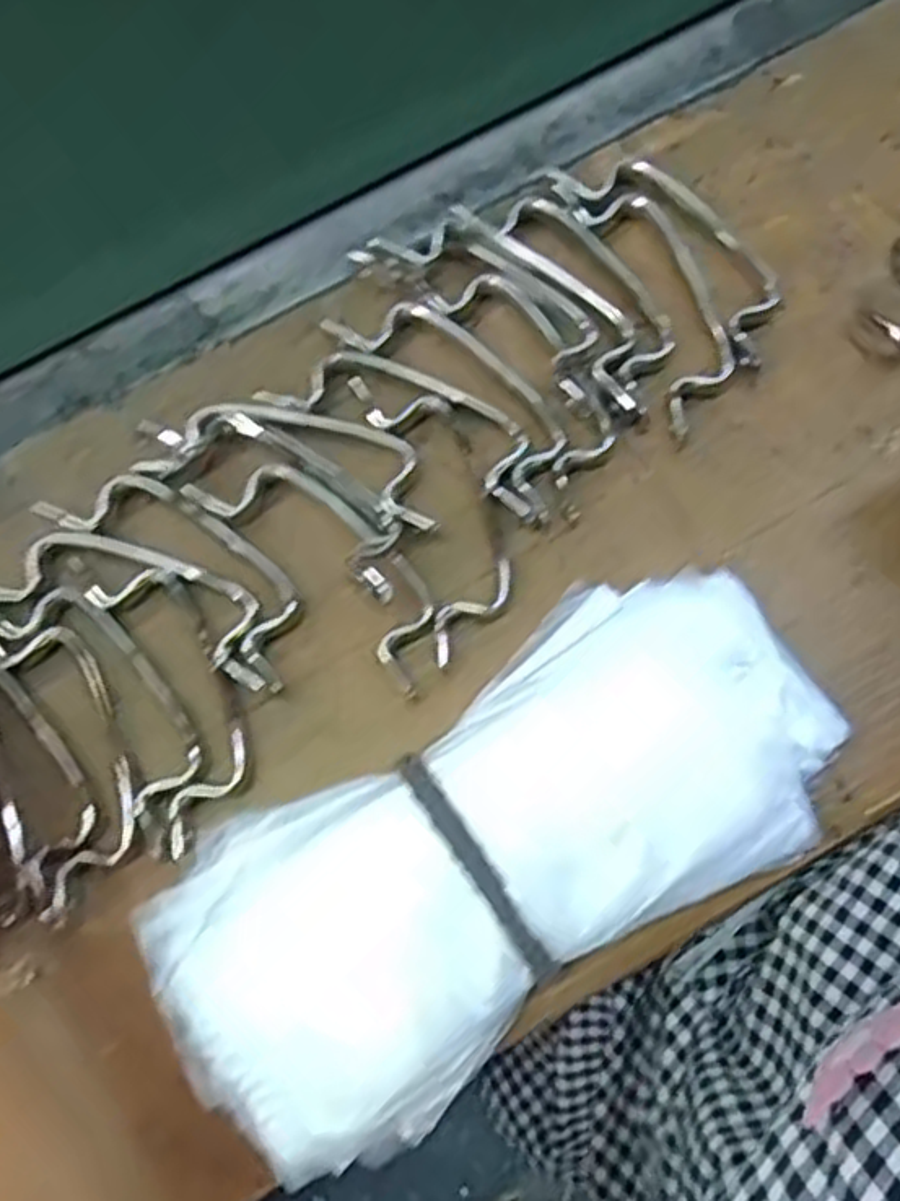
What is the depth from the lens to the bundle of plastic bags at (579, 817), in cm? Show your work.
Edge pixels: (188, 1080), (779, 640)
Real size across the view ≈ 27.8 cm
Apparent size = √((779 - 188)² + (1080 - 640)²) = 737 px
Focal length ≈ 1000 px
Depth = focal length · real size / apparent size = 1000 · 27.8 / 737 = 37.7 cm
